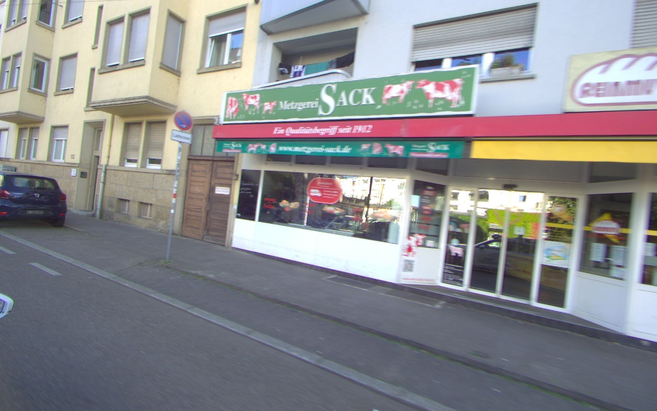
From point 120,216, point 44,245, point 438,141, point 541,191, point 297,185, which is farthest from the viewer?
point 120,216

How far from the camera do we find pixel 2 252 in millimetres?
6668

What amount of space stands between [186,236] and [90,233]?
2.58 metres

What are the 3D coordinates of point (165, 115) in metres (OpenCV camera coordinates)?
(-5.67, -3.28, 11.66)

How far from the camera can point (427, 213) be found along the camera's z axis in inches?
288

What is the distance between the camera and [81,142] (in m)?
14.6

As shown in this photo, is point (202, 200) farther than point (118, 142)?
No

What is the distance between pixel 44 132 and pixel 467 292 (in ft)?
66.7

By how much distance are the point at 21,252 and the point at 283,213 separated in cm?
595

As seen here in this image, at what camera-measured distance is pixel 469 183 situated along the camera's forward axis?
23.9ft

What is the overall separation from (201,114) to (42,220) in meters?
5.68

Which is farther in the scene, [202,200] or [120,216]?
[120,216]

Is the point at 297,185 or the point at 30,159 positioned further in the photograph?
the point at 30,159

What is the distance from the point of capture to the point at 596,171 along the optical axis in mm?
6219

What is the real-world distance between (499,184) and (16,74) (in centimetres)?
2251

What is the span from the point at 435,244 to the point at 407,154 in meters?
2.36

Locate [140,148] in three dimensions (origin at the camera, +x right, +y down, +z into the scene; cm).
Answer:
(-693, -231, 1232)

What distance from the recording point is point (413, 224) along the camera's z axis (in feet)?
24.0

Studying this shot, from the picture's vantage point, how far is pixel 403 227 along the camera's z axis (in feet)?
23.5

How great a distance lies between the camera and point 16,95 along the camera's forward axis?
635 inches

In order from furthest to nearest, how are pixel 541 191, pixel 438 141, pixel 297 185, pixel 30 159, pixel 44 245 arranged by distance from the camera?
pixel 30 159 > pixel 297 185 > pixel 44 245 > pixel 541 191 > pixel 438 141

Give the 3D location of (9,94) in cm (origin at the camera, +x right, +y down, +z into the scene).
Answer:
(-1572, -567, 1657)

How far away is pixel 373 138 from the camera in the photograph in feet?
20.9
